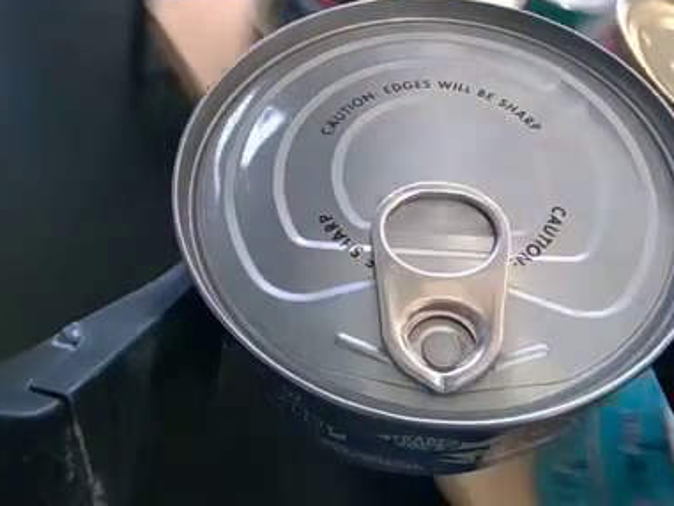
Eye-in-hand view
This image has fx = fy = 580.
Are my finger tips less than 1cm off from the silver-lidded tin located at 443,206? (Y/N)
N

